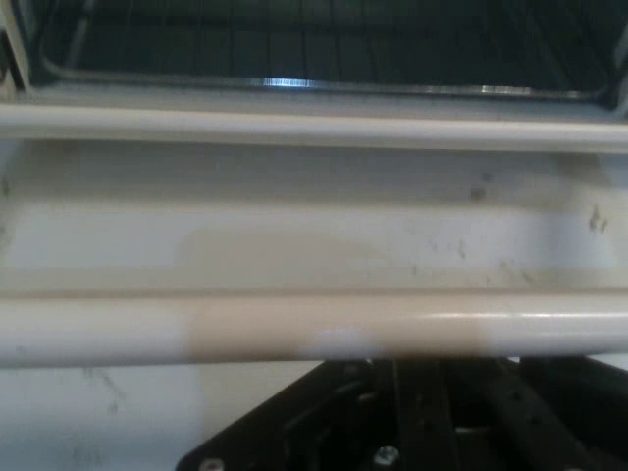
How far does the camera sit from the spot at [275, 194]? Measure in millimeters. Use a full sentence.
Answer: The camera's distance to the spot at [275, 194] comes out to 382 mm.
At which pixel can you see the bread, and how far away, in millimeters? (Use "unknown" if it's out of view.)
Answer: unknown
Assess if the spot at [118, 238] is at a larger distance from the camera than the spot at [90, 444].
Answer: yes
Give a pixel on a dark oven rack, and its distance along the optical axis in millimeters. (Use "unknown" if it's out of view.)
Answer: [295, 43], 487 mm
